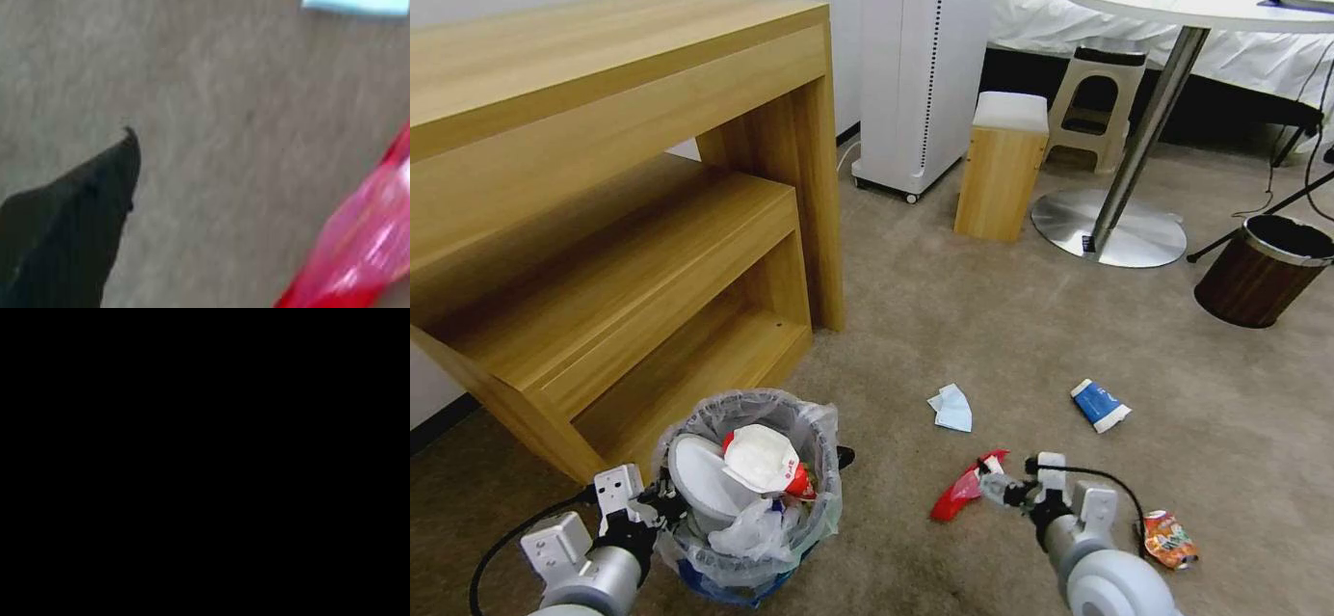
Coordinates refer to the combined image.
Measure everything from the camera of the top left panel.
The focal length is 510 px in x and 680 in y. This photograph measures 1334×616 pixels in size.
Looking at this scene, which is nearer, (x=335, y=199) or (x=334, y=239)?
(x=334, y=239)

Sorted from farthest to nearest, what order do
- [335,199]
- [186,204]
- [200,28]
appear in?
[200,28], [186,204], [335,199]

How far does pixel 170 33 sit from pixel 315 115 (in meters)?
0.154

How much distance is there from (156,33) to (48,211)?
39.5cm

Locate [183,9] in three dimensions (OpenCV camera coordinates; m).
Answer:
(-0.016, -0.100, 0.475)

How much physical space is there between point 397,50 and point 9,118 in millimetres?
351

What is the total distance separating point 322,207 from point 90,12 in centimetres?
28.2

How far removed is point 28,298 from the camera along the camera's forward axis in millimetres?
82

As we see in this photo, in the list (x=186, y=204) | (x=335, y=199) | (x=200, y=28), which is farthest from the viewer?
(x=200, y=28)

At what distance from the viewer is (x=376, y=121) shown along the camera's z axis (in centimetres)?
36.5

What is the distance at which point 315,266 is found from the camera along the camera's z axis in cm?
29.1

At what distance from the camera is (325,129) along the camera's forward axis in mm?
379

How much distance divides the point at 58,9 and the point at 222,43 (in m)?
0.183

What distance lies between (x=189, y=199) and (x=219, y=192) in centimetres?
2.5

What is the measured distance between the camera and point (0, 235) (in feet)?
0.297

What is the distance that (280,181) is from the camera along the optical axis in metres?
0.379

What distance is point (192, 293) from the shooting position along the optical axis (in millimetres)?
376

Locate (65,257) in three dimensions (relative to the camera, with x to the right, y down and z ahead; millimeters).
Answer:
(-23, 13, 93)

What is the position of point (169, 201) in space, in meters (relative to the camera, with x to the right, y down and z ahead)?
(-0.025, 0.027, 0.409)

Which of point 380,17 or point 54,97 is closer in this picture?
point 380,17

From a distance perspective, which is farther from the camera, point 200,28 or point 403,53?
point 200,28

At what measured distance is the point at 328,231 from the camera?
296 mm

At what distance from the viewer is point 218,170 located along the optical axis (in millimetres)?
403
